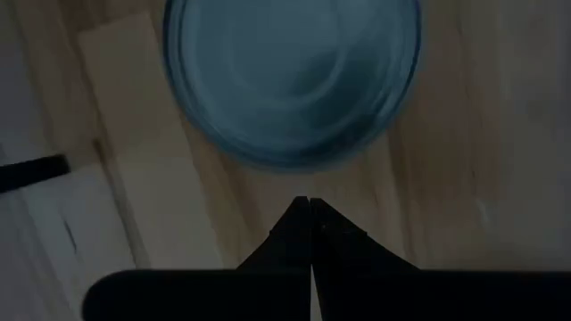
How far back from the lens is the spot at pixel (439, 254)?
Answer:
5.4 in
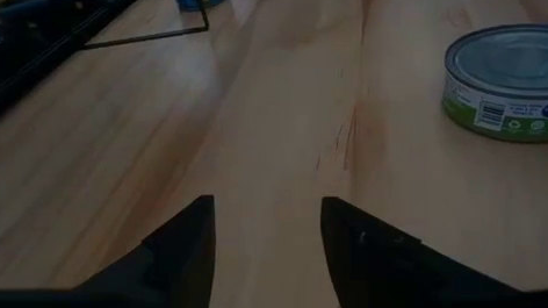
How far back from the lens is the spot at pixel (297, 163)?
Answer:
9.8 in
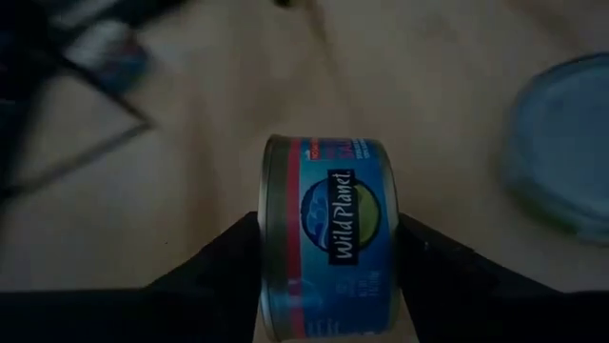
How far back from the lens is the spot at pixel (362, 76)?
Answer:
9.3 in
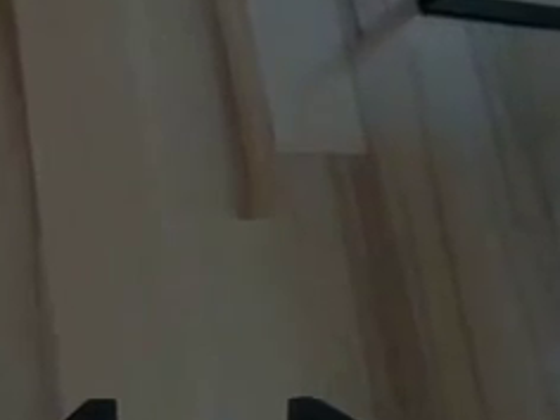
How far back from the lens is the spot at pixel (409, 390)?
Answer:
11.1 in
